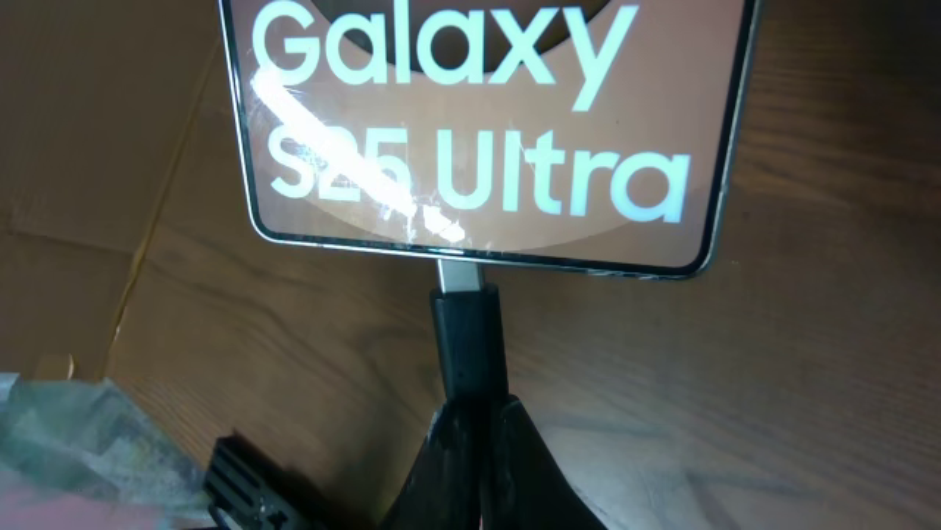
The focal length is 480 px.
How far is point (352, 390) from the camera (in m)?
0.49
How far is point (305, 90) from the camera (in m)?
0.08
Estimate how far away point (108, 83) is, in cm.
68.2
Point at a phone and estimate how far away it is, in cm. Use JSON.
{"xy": [494, 131], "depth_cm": 7.8}
